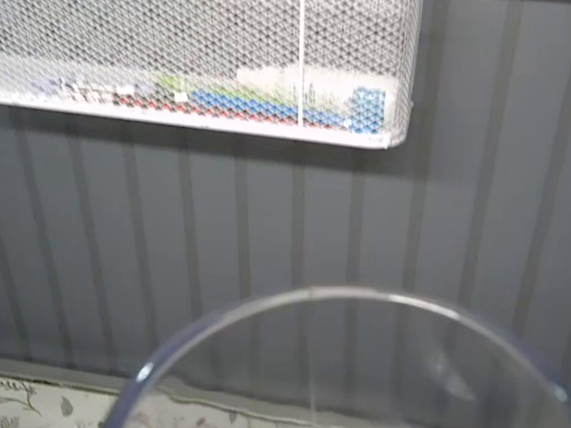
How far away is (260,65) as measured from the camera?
0.403 meters

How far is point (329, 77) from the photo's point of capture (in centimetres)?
39.3

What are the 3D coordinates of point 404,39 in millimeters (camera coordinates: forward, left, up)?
(355, -76, 102)

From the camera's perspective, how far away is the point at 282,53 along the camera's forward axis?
39.2 cm

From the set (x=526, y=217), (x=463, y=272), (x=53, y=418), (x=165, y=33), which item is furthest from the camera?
(x=53, y=418)

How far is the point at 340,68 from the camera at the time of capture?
15.20 inches

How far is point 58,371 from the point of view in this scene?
713mm

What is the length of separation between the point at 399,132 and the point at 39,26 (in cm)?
25.5

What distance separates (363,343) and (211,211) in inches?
19.39

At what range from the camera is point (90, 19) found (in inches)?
16.08

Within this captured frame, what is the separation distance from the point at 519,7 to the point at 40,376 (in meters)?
0.627

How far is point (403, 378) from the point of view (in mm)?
104

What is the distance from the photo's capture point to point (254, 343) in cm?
9.9

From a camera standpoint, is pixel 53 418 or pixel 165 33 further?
pixel 53 418

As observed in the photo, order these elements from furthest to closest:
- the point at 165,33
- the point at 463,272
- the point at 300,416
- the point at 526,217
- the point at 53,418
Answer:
the point at 53,418 → the point at 463,272 → the point at 526,217 → the point at 165,33 → the point at 300,416

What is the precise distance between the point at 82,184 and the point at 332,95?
1.062 feet

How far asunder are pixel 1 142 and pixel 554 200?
53.8cm

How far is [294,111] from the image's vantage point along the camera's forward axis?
0.397m

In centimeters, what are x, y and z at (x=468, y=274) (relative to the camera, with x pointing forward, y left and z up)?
(54.5, -17.9, -5.5)

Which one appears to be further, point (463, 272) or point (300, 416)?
point (463, 272)

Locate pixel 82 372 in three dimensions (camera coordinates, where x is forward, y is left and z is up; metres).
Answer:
(0.725, 0.239, -0.180)

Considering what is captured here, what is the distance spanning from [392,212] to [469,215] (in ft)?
0.235
